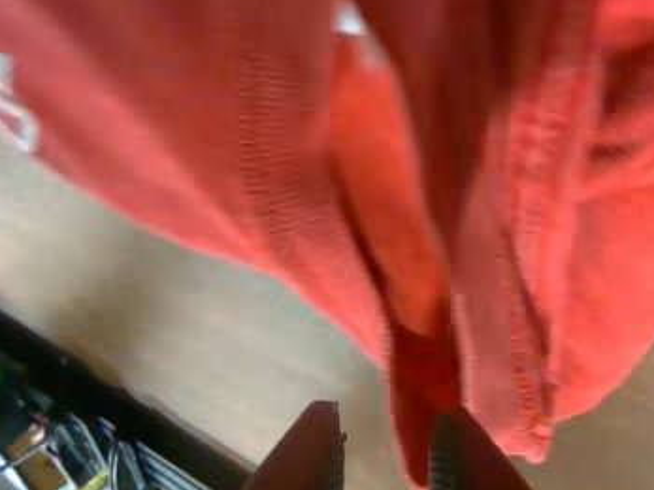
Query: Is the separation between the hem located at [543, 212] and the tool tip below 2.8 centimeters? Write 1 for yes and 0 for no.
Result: 0
